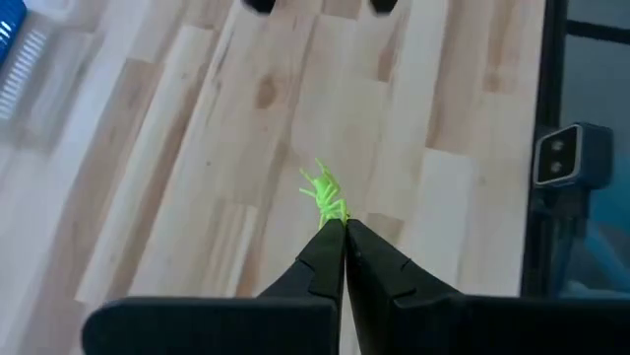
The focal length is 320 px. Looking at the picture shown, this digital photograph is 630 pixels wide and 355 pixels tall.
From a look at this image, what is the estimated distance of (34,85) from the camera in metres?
0.319

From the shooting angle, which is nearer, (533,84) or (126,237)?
(126,237)

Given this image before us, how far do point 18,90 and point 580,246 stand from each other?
0.526m

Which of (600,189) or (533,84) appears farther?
(533,84)

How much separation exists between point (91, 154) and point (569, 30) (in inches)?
19.19

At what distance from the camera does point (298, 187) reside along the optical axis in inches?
11.26

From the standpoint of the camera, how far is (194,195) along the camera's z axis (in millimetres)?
287

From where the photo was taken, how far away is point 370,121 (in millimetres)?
299

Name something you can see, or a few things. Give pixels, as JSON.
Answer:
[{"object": "light green trinket", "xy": [324, 192]}]

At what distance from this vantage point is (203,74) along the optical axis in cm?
31.6

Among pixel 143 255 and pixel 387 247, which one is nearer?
pixel 387 247

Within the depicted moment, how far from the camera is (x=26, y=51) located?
0.328 meters

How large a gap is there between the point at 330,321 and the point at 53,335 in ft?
1.105

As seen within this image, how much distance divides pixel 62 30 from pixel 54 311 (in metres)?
0.281

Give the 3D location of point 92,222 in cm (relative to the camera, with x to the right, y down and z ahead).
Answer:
(-20.3, 3.8, 28.4)

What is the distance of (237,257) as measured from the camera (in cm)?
27.3

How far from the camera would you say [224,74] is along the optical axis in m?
0.315

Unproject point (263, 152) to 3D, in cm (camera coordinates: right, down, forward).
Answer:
(-5.0, -2.6, 29.5)
